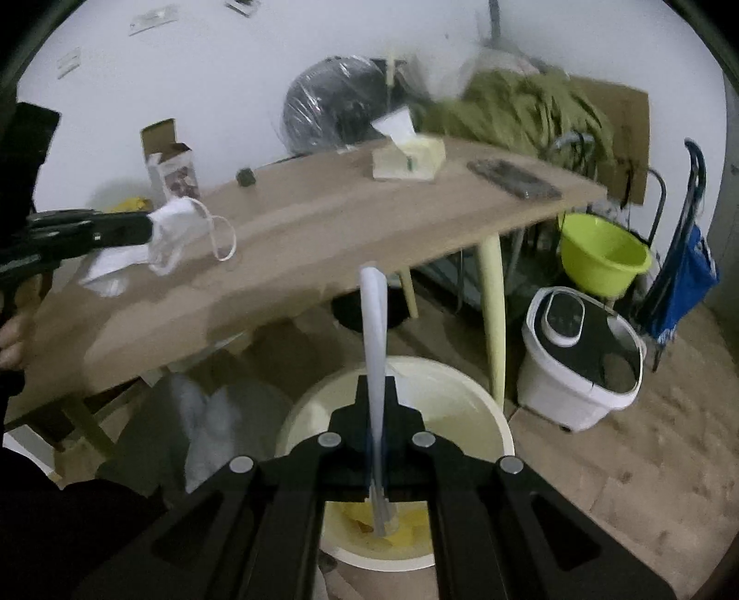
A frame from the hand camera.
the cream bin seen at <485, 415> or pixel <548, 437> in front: The cream bin seen at <485, 415>
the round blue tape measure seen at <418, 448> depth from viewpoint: Not found
